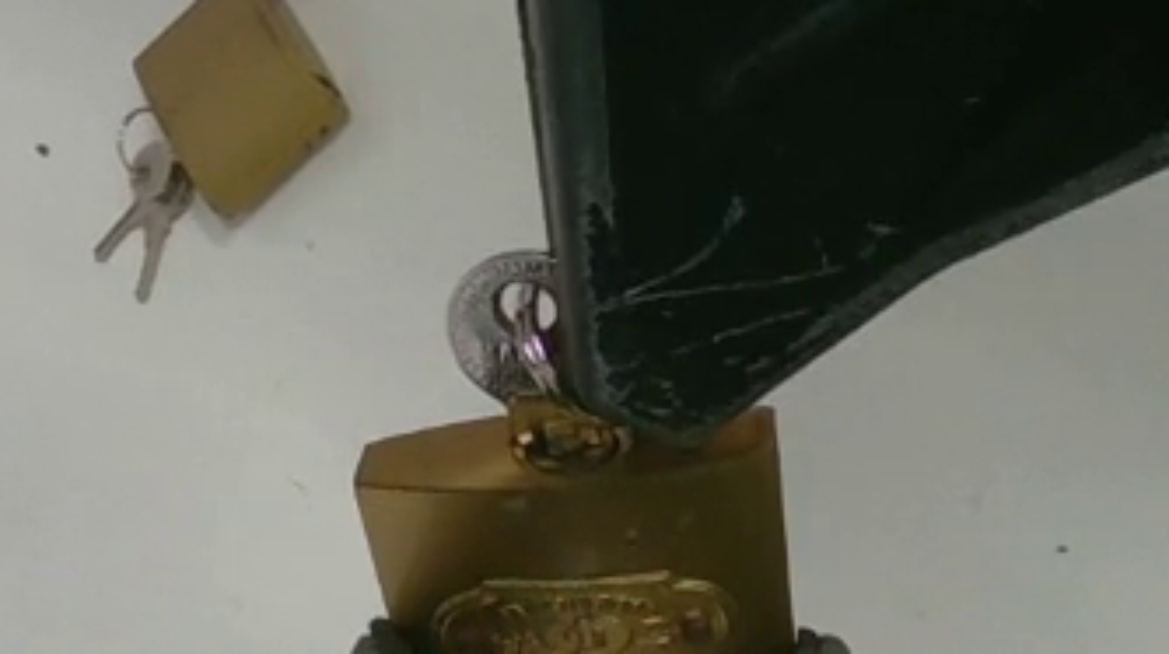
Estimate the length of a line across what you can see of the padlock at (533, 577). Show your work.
Physical span ≈ 3.7 cm
Edges: (382, 593), (786, 552)
Apparent span = √((786 - 382)² + (593 - 552)²) = 406 px
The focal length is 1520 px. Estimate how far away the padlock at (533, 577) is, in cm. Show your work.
Depth = focal length · physical span / apparent span = 1520 · 3.7 / 406 = 13.9 cm
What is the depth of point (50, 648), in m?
0.463
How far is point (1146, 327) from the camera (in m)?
0.344
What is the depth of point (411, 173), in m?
0.437
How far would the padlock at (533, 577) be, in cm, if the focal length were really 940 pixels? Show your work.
Depth = focal length · physical span / apparent span = 940 · 3.7 / 406 = 8.6 cm
